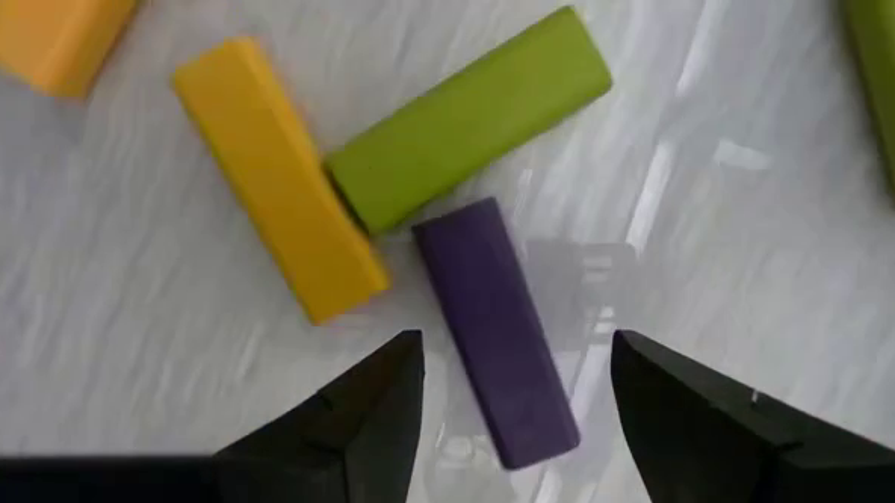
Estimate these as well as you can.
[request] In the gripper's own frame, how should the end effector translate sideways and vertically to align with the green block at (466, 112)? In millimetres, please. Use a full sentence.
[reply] To center the green block at (466, 112) on the tool axis, the gripper moves 10 millimetres left and 50 millimetres up.
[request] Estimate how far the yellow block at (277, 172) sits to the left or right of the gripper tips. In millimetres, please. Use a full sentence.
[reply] Measured left/right from the fingertips, the yellow block at (277, 172) sits 59 millimetres left.
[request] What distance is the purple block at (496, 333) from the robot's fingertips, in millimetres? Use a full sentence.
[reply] The distance separating the purple block at (496, 333) from the fingertips is 27 millimetres.
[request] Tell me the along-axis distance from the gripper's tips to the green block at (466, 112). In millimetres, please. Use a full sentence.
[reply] The forward distance from the fingertips along the tool axis to the green block at (466, 112) is 39 millimetres.
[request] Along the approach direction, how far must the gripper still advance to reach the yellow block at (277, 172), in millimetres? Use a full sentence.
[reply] The gripper's remaining advance to be level with the yellow block at (277, 172) is 34 millimetres.
